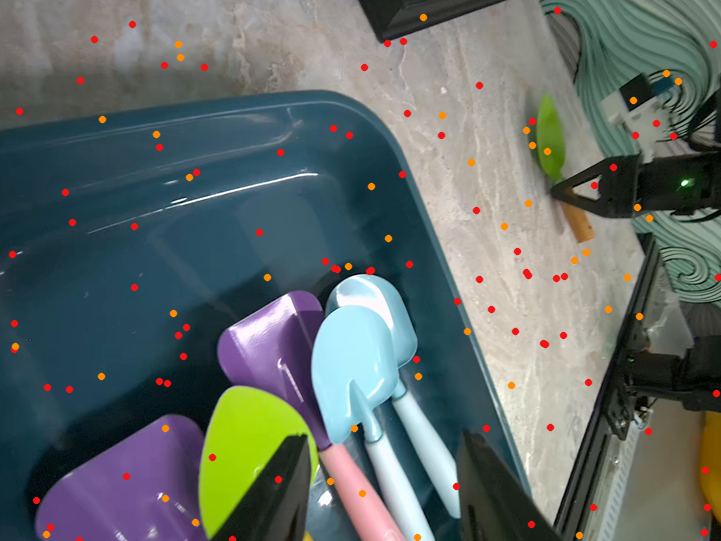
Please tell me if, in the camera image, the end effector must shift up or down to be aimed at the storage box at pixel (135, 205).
Up
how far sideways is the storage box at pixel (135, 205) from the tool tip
Left 5.5 inches
